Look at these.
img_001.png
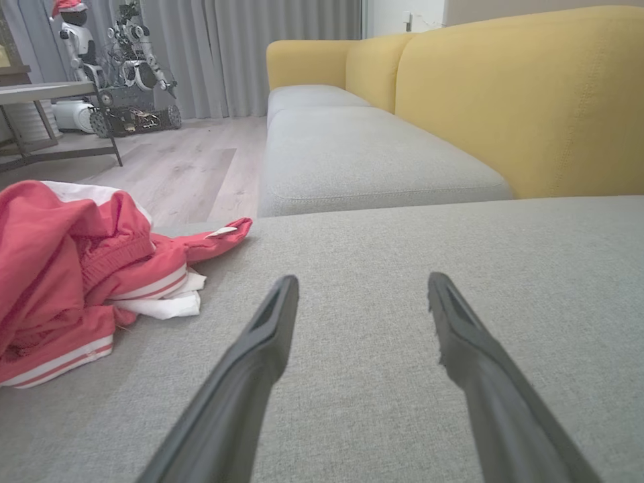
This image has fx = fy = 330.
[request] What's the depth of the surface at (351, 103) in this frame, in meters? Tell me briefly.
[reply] I'd estimate 1.78m.
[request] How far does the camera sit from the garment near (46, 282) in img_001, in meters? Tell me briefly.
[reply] I'd estimate 0.24m.
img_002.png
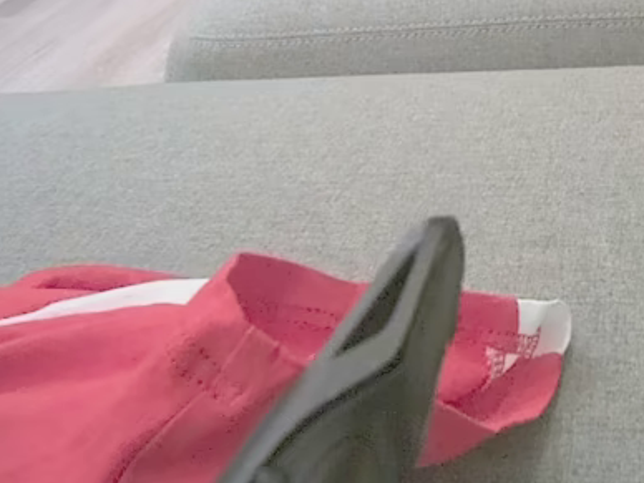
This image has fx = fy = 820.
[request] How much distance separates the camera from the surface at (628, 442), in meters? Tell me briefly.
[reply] Estimated at 0.24m.
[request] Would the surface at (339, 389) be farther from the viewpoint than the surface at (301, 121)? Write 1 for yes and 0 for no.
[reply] 0
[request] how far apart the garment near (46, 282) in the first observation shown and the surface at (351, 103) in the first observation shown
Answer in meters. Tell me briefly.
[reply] Close to 1.76m.
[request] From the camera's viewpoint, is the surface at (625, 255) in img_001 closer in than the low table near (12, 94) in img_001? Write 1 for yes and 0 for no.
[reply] 1
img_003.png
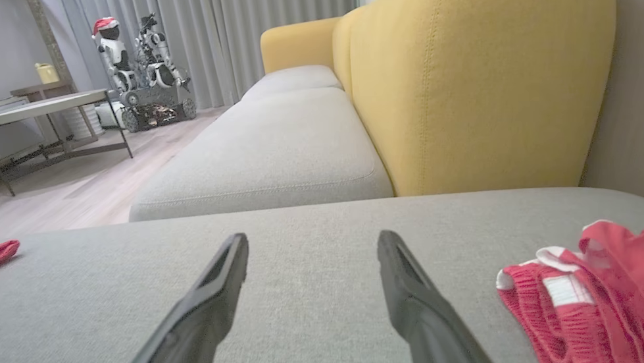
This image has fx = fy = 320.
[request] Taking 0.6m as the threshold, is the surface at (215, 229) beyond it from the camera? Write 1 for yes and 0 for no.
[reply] 0
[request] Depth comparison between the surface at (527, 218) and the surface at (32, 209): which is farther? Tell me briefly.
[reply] The surface at (32, 209), I'd say.
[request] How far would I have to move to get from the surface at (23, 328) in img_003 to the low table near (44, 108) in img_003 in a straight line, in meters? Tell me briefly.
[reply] Close to 2.12m.
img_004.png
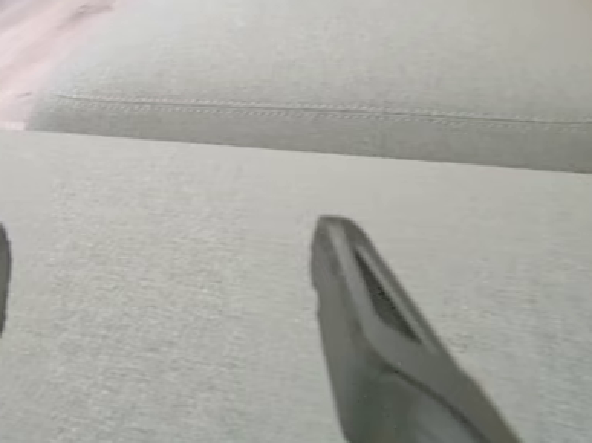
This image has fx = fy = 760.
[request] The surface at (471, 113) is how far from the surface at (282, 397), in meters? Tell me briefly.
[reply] They're about 0.40m apart.
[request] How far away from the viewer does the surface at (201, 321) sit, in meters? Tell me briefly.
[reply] It's roughly 0.31m from the lens.
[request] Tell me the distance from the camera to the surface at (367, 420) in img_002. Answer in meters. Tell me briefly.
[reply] It's about 0.09m away.
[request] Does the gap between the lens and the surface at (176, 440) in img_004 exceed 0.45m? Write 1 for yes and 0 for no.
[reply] 0
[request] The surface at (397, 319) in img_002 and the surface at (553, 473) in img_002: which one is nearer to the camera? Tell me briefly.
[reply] The surface at (397, 319) in img_002, it seems.
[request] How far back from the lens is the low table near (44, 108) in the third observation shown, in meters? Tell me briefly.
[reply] That's 1.83m.
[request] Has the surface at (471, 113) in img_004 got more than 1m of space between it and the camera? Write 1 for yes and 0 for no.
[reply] 0
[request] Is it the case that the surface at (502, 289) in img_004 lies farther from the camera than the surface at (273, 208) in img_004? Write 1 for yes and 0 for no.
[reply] 0
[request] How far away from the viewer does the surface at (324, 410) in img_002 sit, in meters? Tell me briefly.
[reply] It's about 0.09m away.
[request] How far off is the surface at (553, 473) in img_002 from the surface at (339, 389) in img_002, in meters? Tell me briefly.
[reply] I'd say 0.18m.
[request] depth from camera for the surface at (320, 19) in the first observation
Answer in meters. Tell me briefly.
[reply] Somewhere near 3.34m.
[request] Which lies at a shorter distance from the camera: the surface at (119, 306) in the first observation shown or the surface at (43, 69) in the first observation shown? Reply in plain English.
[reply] Looks like the surface at (119, 306) in the first observation shown.
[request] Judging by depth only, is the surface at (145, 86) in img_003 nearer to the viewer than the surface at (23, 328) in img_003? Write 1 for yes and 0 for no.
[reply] 0
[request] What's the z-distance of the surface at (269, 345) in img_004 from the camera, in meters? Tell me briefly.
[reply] Roughly 0.30m.
